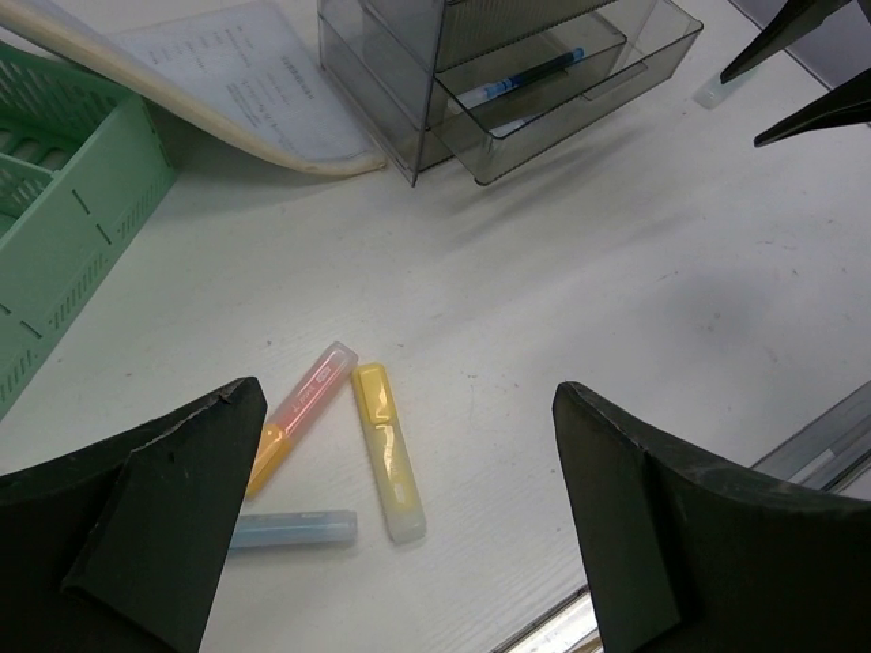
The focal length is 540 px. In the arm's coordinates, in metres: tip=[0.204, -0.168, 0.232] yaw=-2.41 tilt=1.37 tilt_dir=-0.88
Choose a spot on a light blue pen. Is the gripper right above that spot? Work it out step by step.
Light blue pen: at (331, 527)
Where the gripper would land: (366, 515)
Offset right in the picture ≈ -0.021 m
Offset up in the picture ≈ -0.010 m
Picture right, in the arm's axes = (cos(yaw), sin(yaw)) = (cos(-2.41), sin(-2.41)) = (-0.744, -0.668)
Picture up, in the arm's axes = (-sin(yaw), cos(yaw)) = (0.668, -0.744)
Move = offset right · picture right + offset up · picture up = -0.021 · (-0.744, -0.668) + (-0.010) · (0.668, -0.744) = (0.009, 0.021) m
New position = tip + move = (0.204, -0.168) + (0.009, 0.021) = (0.213, -0.147) m
Distance to move = √(0.009² + 0.021²) = 0.023 m
Lined up (within 0.02 m)? 0.023 ≥ 0.02, so no
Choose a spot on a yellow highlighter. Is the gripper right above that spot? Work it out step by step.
Yellow highlighter: at (388, 455)
Where the gripper would land: (366, 515)
Offset right in the picture ≈ 0.012 m
Offset up in the picture ≈ 0.036 m
Picture right, in the arm's axes = (cos(yaw), sin(yaw)) = (cos(-2.41), sin(-2.41)) = (-0.744, -0.668)
Picture up, in the arm's axes = (-sin(yaw), cos(yaw)) = (0.668, -0.744)
Move = offset right · picture right + offset up · picture up = 0.012 · (-0.744, -0.668) + 0.036 · (0.668, -0.744) = (0.015, -0.035) m
New position = tip + move = (0.204, -0.168) + (0.015, -0.035) = (0.219, -0.203) m
Distance to move = √(0.015² + (-0.035)²) = 0.038 m
Lined up (within 0.02 m)? 0.038 ≥ 0.02, so no
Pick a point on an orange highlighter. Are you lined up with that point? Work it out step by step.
Orange highlighter: at (321, 381)
Where the gripper would land: (366, 515)
Offset right in the picture ≈ -0.035 m
Offset up in the picture ≈ 0.084 m
Picture right, in the arm's axes = (cos(yaw), sin(yaw)) = (cos(-2.41), sin(-2.41)) = (-0.744, -0.668)
Picture up, in the arm's axes = (-sin(yaw), cos(yaw)) = (0.668, -0.744)
Move = offset right · picture right + offset up · picture up = -0.035 · (-0.744, -0.668) + 0.084 · (0.668, -0.744) = (0.082, -0.039) m
New position = tip + move = (0.204, -0.168) + (0.082, -0.039) = (0.286, -0.207) m
Distance to move = √(0.082² + (-0.039)²) = 0.091 m
Lined up (within 0.02 m)? 0.091 ≥ 0.02, so no
